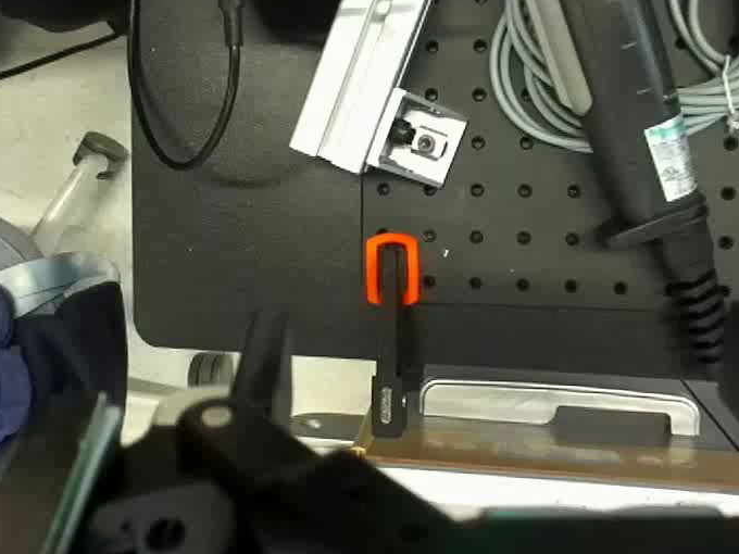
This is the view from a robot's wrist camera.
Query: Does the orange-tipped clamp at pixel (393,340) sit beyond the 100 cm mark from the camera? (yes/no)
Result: No.
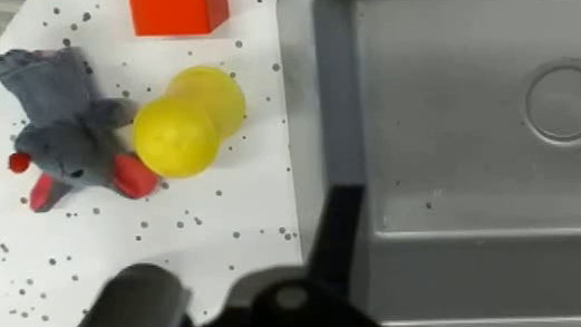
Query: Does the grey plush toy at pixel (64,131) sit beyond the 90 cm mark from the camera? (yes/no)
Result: No.
